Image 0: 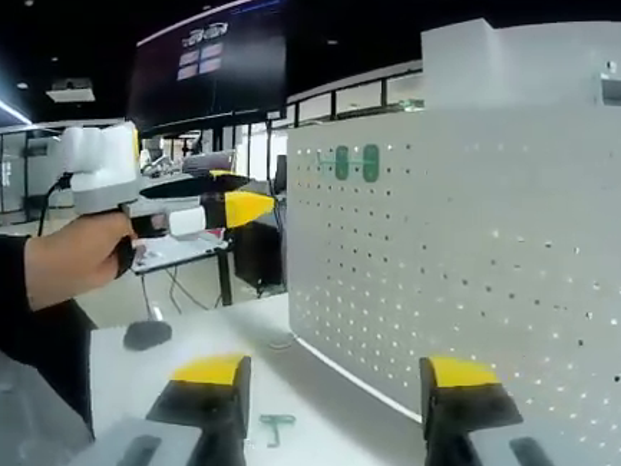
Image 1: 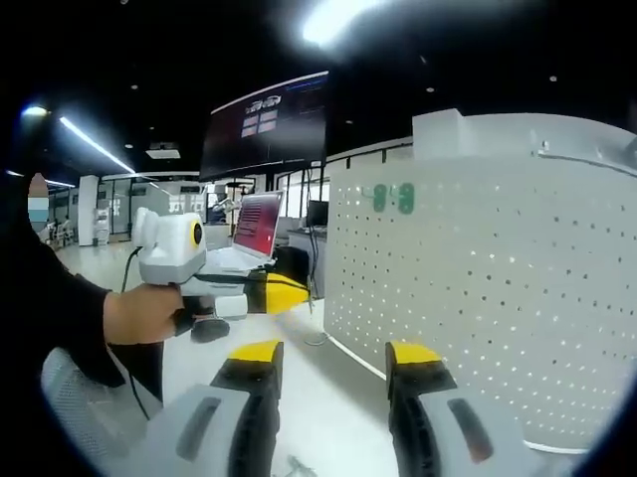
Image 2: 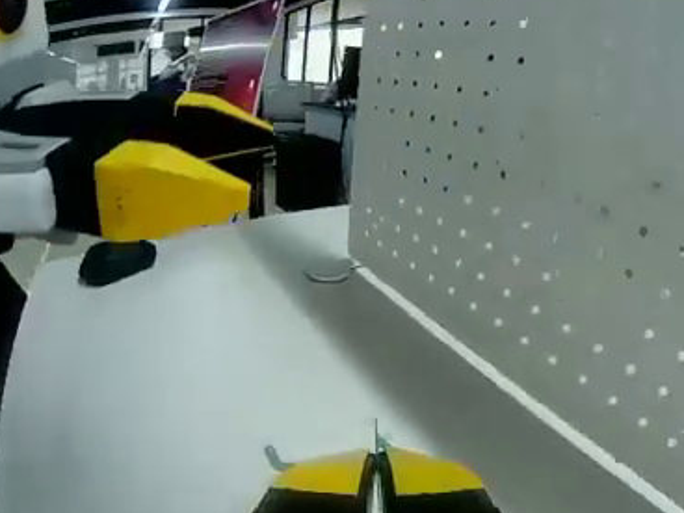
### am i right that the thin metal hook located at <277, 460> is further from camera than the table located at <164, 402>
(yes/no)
no

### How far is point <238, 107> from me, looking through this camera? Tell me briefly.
That's 64.1 cm.

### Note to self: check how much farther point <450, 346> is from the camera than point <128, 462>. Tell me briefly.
Approximately 12.1 cm.

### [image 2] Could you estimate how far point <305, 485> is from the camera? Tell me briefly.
It's 7.8 cm away.

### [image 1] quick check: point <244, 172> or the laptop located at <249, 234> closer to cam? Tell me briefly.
The closer one is point <244, 172>.

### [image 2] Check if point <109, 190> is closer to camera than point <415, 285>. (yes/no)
yes

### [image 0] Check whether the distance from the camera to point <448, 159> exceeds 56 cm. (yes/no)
no

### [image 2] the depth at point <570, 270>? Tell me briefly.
The camera is 21.0 cm from point <570, 270>.

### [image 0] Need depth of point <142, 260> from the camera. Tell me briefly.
64.0 cm, roughly.

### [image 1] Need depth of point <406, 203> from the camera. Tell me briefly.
It's 28.1 cm away.

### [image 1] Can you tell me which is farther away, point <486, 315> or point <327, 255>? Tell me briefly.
Point <327, 255> is the more distant one.

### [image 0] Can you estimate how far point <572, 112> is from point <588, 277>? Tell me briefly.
Close to 13.2 cm.

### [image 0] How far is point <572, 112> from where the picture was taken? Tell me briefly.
About 15.6 cm from the camera.

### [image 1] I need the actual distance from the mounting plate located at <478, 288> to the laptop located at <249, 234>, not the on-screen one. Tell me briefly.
Roughly 77.9 cm in a straight line.

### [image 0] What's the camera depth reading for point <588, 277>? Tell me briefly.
About 16.2 cm.

